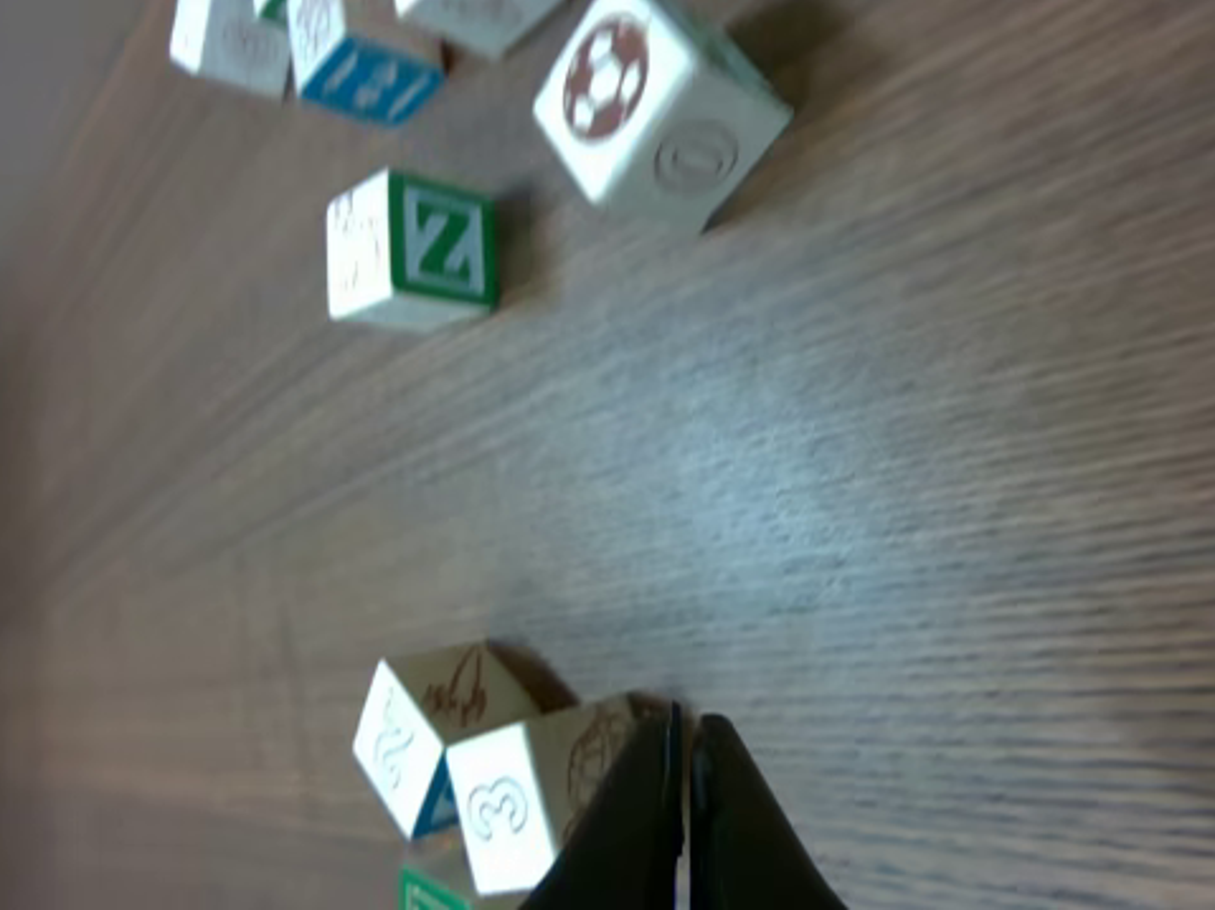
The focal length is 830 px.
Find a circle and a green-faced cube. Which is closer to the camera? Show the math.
Circle: at (604, 82), depth ≈ 14.4 cm
Green-faced cube: at (407, 224), depth ≈ 19.3 cm
Compare the depths: 14.4 < 19.3
Closer: circle
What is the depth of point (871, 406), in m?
0.143
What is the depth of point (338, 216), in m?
0.205
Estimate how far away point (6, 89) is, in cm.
44.5
